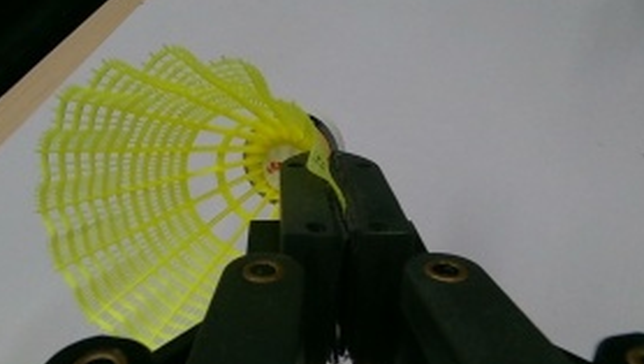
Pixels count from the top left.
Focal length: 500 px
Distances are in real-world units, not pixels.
How far are the point at x=293, y=253 and the point at x=33, y=286 from each other? Roughly is fine.
=> 9 inches.
How far are the point at x=17, y=130 and the point at x=374, y=344 from each other? Roughly is fine.
=> 14 inches.
How far are the point at x=112, y=40 and the point at x=487, y=24 from each other? Roughly is fine.
=> 11 inches.
Relative to the camera, is the point at x=33, y=286 farther off than the point at x=17, y=130?
=> No.
What's the depth of the point at x=112, y=40 in this frame? Roughly is fine.
=> 16 inches.
